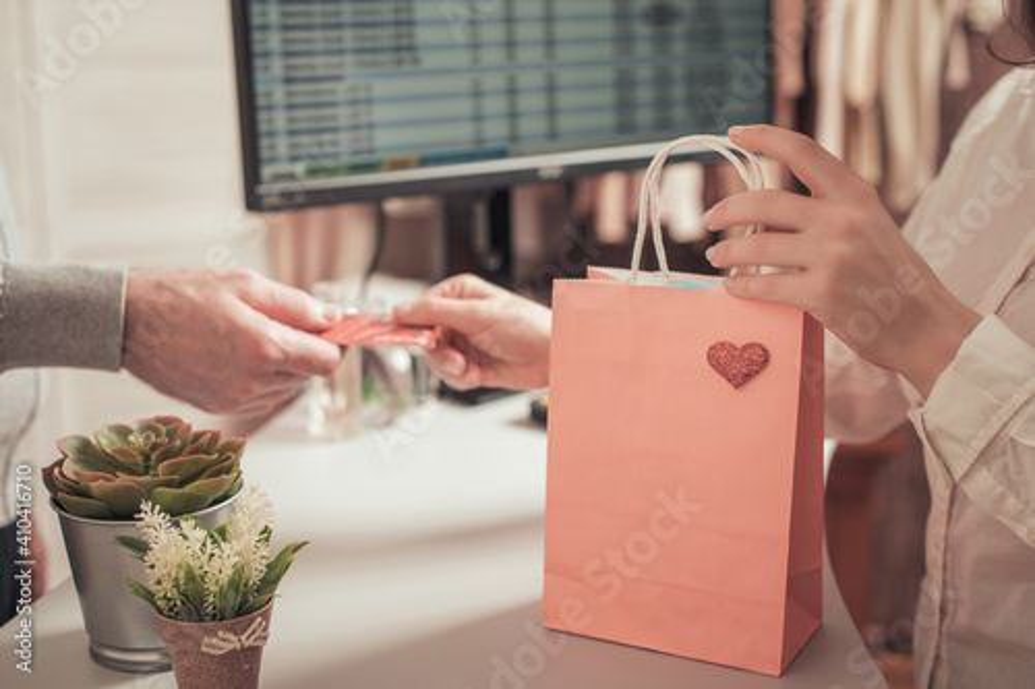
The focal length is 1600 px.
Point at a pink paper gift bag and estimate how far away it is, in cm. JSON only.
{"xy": [684, 468], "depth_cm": 88.9}
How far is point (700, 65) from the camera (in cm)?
152.4
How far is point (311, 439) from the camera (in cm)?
128.1
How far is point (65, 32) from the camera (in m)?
1.409
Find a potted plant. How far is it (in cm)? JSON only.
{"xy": [112, 510], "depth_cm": 87.1}
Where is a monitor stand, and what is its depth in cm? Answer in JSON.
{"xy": [479, 257], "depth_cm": 155.6}
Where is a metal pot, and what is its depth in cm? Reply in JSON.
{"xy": [112, 590], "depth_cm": 87.5}
